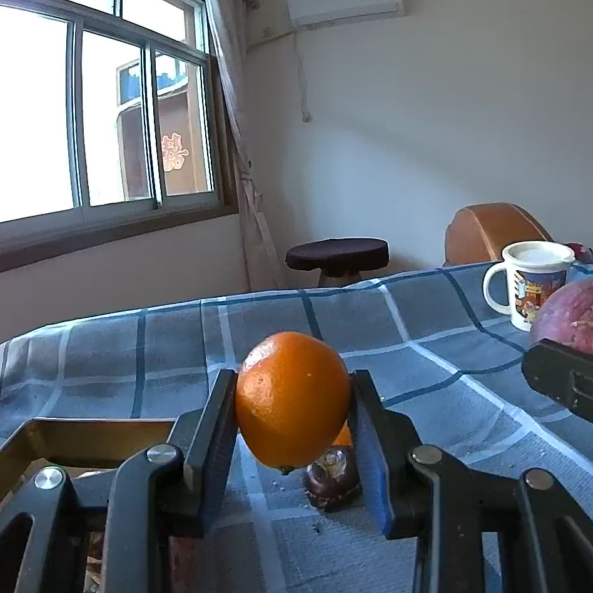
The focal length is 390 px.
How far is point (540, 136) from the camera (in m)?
2.023
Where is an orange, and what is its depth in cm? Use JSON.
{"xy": [292, 401], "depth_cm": 9.7}
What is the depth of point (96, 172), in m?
1.508
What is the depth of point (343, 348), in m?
0.435
